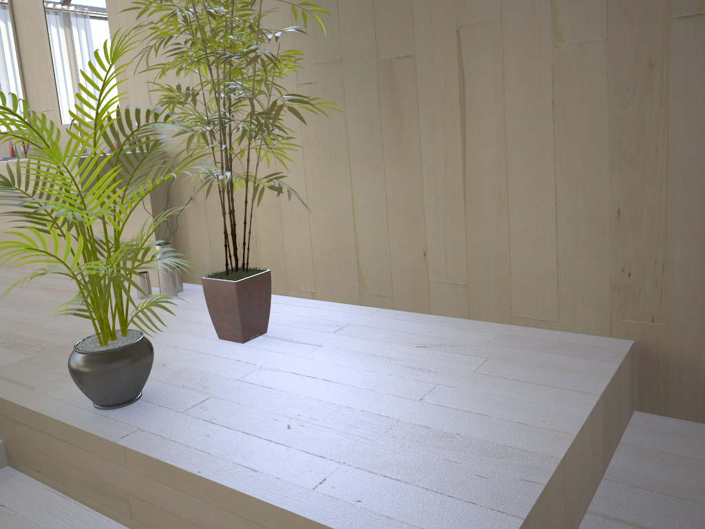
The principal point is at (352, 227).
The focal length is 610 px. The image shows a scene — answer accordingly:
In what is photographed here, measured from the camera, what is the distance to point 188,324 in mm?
2760

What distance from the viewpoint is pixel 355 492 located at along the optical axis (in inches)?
54.8

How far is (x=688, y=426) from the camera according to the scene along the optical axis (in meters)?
2.07

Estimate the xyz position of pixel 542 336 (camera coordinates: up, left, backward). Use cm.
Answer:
(-40, -71, -227)

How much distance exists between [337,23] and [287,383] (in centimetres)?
154

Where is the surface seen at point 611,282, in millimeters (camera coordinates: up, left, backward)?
(-194, -924, -2179)

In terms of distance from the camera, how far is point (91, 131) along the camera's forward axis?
3825 millimetres

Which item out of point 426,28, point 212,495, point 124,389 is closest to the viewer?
point 212,495

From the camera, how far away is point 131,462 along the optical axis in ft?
5.51

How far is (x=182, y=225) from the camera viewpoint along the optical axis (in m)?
3.48

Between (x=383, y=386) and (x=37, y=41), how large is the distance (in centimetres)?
344

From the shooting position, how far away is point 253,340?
247 cm

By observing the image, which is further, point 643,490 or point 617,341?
point 617,341

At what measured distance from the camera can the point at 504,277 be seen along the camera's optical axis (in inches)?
94.8

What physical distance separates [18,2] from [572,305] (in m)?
3.94

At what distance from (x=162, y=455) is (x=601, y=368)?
135 cm

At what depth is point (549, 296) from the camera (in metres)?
2.32

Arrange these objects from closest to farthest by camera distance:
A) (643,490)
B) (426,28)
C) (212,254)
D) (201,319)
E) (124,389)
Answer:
(643,490) → (124,389) → (426,28) → (201,319) → (212,254)

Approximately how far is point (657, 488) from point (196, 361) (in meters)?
1.58

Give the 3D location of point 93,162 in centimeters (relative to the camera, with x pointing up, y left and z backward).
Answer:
(19, 74, -174)

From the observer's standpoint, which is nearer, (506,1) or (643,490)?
(643,490)

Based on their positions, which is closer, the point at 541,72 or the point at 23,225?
the point at 541,72

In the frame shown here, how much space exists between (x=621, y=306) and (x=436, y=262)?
0.74 m
